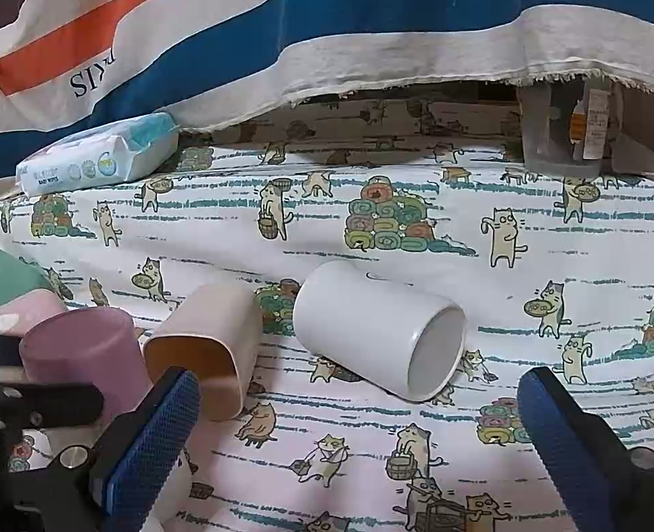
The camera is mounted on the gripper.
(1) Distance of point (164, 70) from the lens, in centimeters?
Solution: 40.9 cm.
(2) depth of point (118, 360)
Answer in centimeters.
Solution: About 16.6 cm.
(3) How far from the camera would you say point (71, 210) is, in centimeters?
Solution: Estimated at 41.6 cm.
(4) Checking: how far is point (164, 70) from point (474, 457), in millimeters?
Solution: Best guess: 472 mm.
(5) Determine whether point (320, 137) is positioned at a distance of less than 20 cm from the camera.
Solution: no
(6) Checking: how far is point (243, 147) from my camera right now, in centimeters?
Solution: Approximately 46.4 cm.
